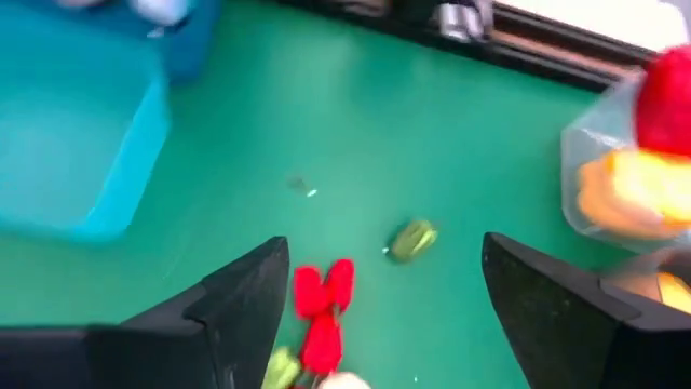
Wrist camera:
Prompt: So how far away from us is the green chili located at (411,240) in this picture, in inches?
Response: Around 11.0 in.

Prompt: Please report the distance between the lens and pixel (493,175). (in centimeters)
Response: 33.7 cm.

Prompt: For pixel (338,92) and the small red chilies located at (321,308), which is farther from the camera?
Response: Pixel (338,92) lies farther out.

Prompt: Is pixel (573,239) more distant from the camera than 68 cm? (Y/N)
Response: N.

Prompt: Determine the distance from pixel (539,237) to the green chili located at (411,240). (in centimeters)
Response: The distance is about 13.8 cm.

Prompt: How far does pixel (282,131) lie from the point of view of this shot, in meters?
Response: 0.301 m or so.

